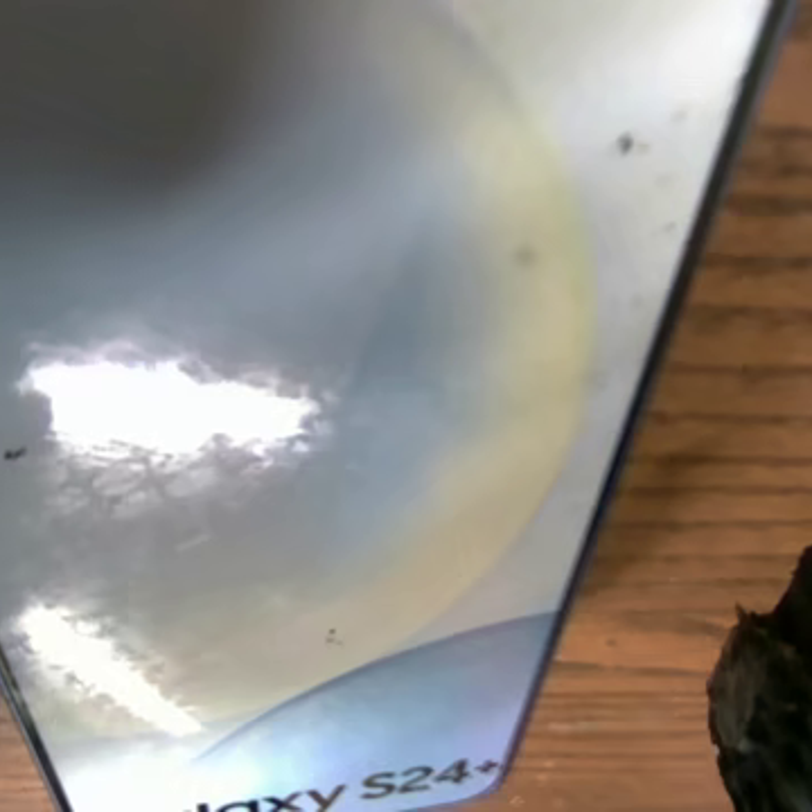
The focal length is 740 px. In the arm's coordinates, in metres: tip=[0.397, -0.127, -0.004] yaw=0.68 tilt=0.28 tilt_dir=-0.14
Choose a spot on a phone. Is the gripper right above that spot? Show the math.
Phone: pixel (251, 249)
Where the gripper would land: (295, 623)
Gap right in the image ≈ -0.003 m
Gap up in the image ≈ 0.055 m
Image right, in the arm's axes = (cos(yaw), sin(yaw)) = (cos(0.68), sin(0.68)) = (0.778, 0.629)
Image up, in the arm's axes = (-sin(yaw), cos(yaw)) = (-0.629, 0.778)
Move = gap right × image right + gap up × image up = -0.003 × (0.778, 0.629) + 0.055 × (-0.629, 0.778) = (-0.037, 0.041) m
Goal = tip + move = (0.397, -0.127) + (-0.037, 0.041) = (0.360, -0.086) m
Distance to move = √((-0.037)² + 0.041²) = 0.055 m
Lined up (within 0.02 m)? 0.055 ≥ 0.02, so no
